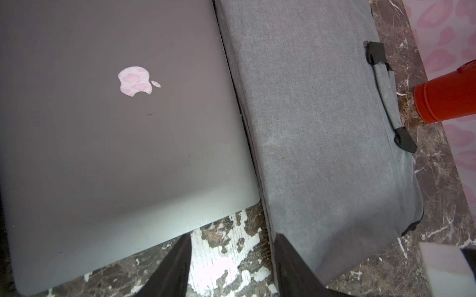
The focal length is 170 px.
> The grey laptop located at (121, 170), left or right of the fingertips, and how much?
1. right 4.1 in
2. left 4.1 in
2
> What's the straight-line gap from fingertip to the grey cloth located at (341, 191)?
1. 25.2 in
2. 49.8 in
3. 6.5 in
4. 12.8 in
3
> Work out how far the grey laptop located at (121, 170) is from the camera's viewpoint.
1. 6.1 in
2. 1.5 in
3. 3.1 in
1
